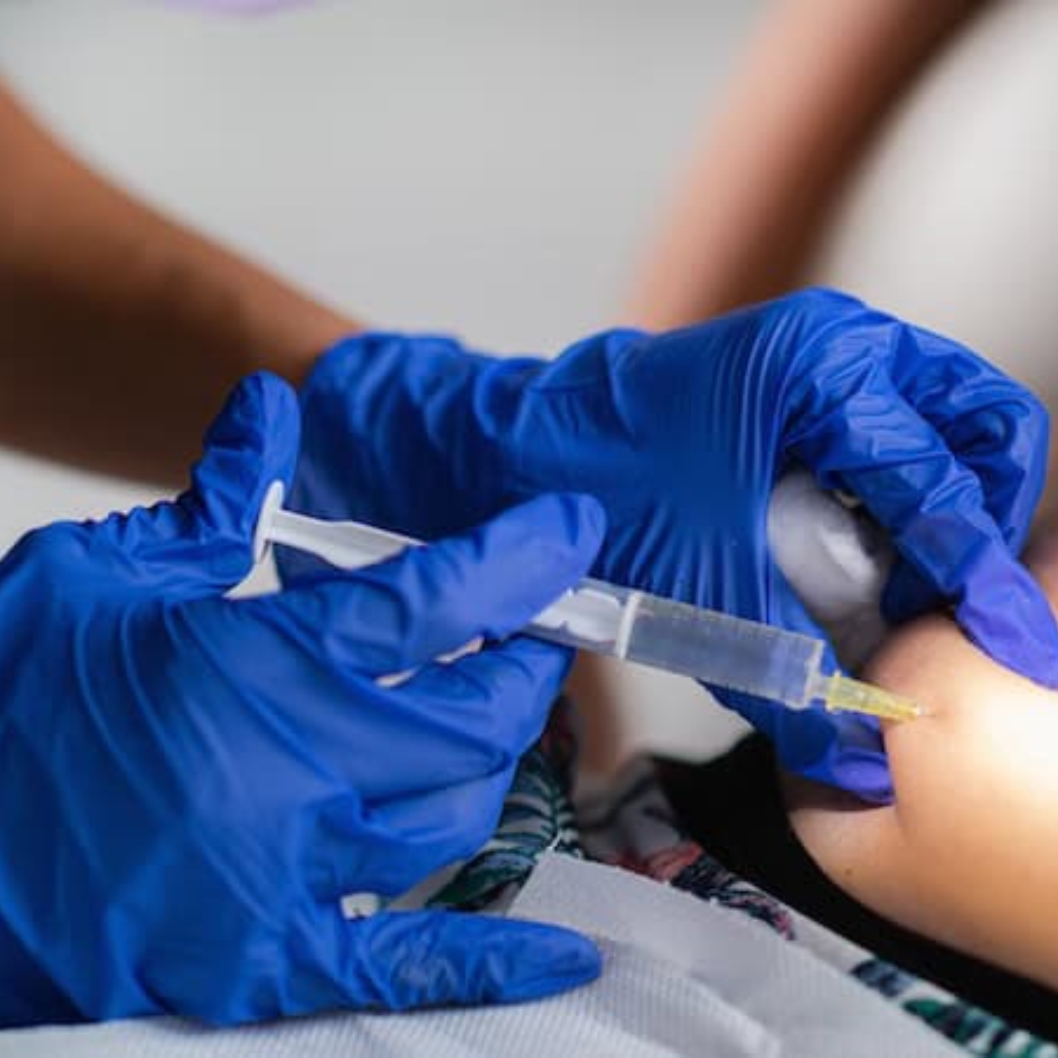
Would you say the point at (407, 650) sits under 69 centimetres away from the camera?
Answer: Yes.
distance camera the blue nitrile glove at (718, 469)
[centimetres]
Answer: 45.7 centimetres.
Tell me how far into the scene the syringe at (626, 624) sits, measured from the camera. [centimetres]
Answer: 43.8 centimetres.
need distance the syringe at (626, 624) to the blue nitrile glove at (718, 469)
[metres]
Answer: 0.037 metres.
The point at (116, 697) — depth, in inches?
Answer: 16.4 inches.
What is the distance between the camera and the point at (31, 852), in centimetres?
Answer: 41.7 centimetres.
